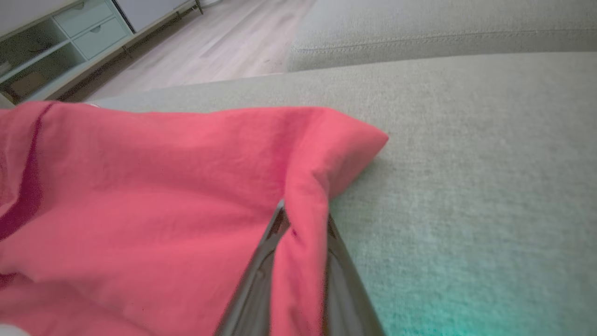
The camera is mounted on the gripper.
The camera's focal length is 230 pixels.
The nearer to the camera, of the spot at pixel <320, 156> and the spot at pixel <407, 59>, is the spot at pixel <320, 156>.
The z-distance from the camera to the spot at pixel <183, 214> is 10cm.
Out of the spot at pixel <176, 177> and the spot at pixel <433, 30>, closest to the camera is the spot at pixel <176, 177>.
